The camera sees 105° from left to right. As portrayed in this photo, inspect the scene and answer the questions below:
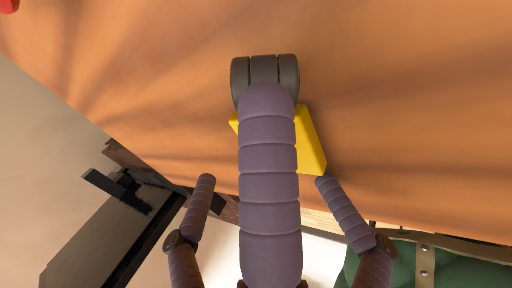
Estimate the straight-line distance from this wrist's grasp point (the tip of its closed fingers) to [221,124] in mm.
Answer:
45

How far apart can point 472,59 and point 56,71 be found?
1.123ft

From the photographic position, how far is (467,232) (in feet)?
0.40

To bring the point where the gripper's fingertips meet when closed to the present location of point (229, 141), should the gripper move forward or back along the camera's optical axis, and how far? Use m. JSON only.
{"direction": "forward", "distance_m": 0.036}

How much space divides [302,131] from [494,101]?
66 mm

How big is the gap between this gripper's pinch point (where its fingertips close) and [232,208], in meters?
1.00

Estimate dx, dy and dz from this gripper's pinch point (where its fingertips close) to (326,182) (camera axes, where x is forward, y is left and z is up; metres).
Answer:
(-0.005, -0.037, -0.021)

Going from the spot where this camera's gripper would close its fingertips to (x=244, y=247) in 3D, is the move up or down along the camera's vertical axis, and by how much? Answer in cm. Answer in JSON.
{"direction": "down", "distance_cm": 1.7}

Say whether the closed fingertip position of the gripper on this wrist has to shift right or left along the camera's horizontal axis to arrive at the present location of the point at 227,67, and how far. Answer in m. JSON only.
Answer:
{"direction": "left", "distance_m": 0.024}

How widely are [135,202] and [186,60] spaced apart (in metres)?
1.27

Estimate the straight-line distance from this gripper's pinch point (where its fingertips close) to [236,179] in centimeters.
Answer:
11.0

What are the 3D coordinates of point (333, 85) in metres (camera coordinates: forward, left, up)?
(0.087, -0.034, 0.026)

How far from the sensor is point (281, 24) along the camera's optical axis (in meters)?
0.08

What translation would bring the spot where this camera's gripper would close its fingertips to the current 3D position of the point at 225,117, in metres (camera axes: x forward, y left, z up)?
(0.011, 0.031, 0.023)

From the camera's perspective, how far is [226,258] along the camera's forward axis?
258.7 cm

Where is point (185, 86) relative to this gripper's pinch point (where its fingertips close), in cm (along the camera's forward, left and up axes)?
(0.4, 5.7, 4.3)

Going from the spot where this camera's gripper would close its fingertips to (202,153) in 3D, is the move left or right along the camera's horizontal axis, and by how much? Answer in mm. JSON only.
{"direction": "left", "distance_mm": 67}

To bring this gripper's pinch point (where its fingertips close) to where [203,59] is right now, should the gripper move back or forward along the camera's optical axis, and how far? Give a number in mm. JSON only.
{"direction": "back", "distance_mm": 23}

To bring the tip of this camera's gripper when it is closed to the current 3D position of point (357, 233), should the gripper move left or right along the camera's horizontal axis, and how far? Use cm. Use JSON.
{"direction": "right", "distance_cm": 4.6}

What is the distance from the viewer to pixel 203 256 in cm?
235.1
